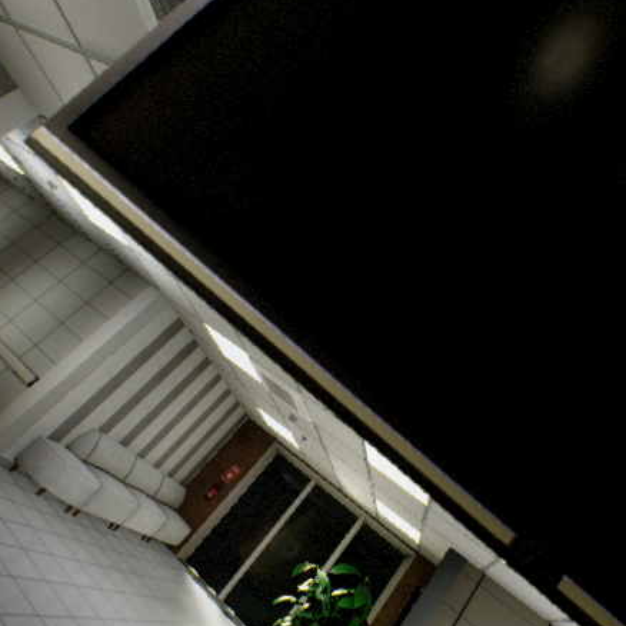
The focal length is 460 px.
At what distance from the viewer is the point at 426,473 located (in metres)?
0.49

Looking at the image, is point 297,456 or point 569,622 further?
point 297,456

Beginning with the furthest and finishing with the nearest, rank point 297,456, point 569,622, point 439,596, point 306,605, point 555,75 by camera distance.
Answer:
1. point 297,456
2. point 306,605
3. point 439,596
4. point 569,622
5. point 555,75

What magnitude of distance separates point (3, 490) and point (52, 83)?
482 centimetres

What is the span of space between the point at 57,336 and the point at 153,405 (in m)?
2.08

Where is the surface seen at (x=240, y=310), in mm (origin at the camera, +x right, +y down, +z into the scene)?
(-82, 1, 534)

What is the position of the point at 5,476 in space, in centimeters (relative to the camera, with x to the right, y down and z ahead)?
(-418, 227, 626)

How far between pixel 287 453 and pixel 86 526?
4.66 metres

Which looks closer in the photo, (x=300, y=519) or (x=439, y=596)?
(x=439, y=596)

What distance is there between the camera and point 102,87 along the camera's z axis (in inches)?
23.9

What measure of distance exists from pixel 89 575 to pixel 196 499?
499 cm

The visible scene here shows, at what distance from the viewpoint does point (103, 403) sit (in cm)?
753

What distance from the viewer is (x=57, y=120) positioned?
1.95 feet

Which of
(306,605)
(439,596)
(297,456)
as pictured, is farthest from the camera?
(297,456)

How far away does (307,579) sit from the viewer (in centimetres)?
852

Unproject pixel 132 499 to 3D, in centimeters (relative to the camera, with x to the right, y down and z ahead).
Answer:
(-311, 327, 783)

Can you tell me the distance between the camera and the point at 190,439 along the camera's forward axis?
32.4 ft

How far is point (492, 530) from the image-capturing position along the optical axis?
473 mm

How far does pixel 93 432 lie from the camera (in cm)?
752

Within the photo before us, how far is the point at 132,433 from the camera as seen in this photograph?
837 cm

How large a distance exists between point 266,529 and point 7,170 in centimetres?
876

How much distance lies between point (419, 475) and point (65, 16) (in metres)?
3.75

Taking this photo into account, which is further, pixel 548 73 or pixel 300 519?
pixel 300 519
